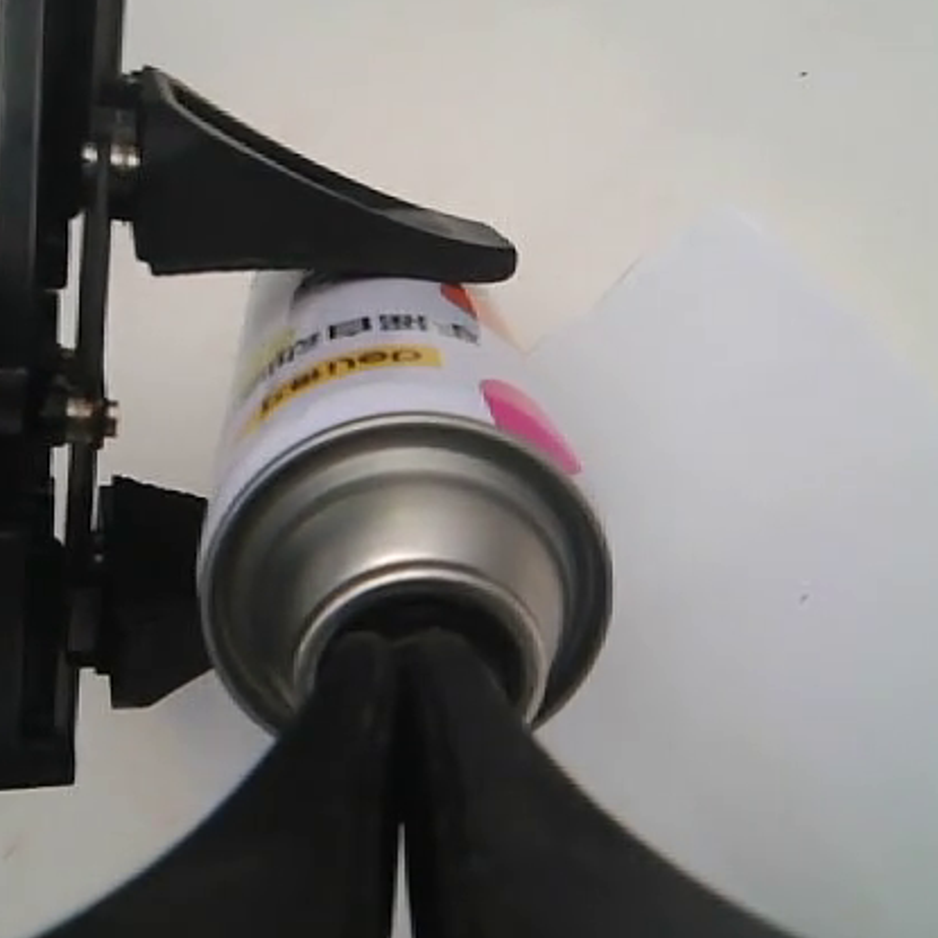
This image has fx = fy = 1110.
claw tip to the can distance: 1.4 inches
